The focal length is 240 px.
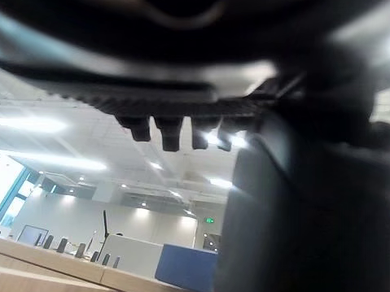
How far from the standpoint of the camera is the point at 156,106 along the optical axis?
0.213 feet

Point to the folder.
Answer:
[188, 269]

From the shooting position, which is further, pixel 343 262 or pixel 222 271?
pixel 222 271

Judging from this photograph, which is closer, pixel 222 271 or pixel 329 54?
pixel 329 54

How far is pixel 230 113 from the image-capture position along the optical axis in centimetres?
7.2

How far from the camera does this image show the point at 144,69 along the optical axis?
5.4 centimetres

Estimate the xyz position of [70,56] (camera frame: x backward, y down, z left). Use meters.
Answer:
(-0.050, -0.018, 0.026)

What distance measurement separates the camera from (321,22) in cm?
4.7

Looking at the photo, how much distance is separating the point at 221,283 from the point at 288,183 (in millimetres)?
36

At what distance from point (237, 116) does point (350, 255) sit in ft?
0.15

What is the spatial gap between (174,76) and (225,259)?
0.182 feet

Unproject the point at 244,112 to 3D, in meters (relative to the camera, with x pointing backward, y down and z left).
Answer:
(-0.069, -0.009, -0.014)

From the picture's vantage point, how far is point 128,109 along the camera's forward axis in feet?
0.22

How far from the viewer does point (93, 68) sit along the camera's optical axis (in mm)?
52

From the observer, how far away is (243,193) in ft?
0.23

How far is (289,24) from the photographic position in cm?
4.7

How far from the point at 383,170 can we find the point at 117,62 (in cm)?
6.3
